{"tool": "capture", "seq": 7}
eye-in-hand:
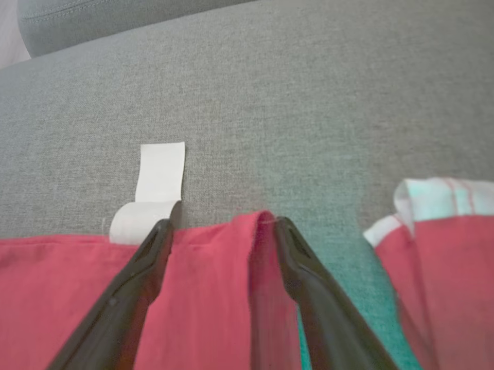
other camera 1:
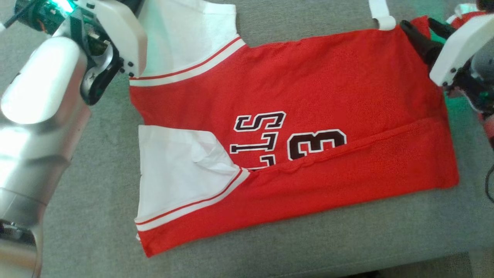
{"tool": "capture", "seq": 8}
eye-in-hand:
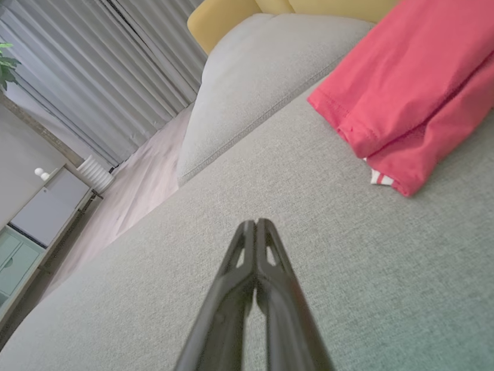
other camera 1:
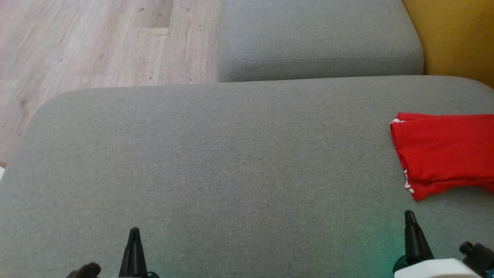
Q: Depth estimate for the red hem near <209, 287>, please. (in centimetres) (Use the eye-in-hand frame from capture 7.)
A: 10.1
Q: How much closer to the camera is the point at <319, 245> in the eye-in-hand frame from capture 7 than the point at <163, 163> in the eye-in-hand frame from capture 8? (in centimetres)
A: 228.3
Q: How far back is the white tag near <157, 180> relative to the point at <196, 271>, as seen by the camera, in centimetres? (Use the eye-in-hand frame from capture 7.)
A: 2.4
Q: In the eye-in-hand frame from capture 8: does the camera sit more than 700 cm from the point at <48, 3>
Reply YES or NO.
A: NO.
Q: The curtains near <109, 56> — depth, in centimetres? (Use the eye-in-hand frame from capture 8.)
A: 341.4
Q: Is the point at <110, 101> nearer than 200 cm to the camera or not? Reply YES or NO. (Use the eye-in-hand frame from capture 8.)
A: NO.
